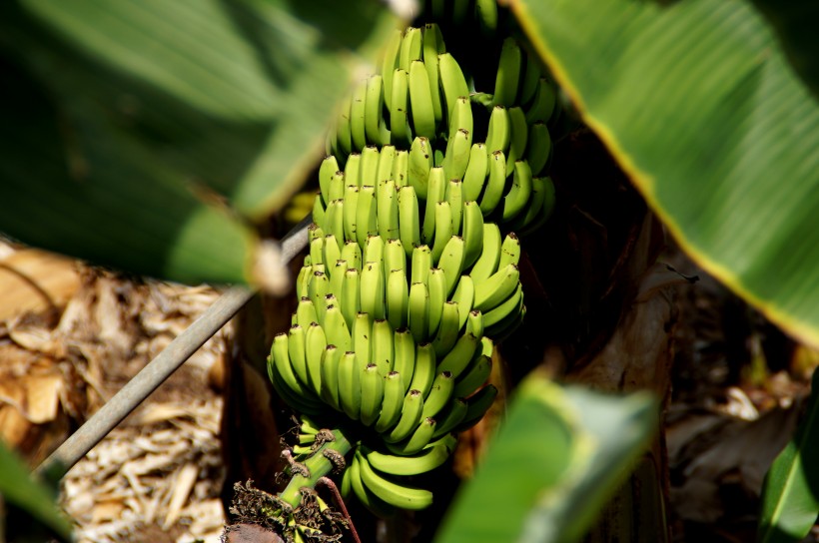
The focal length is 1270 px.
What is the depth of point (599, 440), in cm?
122.5
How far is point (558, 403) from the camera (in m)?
1.251
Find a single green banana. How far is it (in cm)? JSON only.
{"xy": [431, 65], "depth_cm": 214.0}
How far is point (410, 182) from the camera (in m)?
2.139
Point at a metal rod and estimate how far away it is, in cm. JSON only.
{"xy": [162, 366], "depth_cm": 216.1}
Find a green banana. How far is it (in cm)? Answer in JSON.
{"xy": [421, 101], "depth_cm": 212.9}
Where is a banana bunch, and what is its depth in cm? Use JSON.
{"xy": [443, 137], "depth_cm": 219.5}
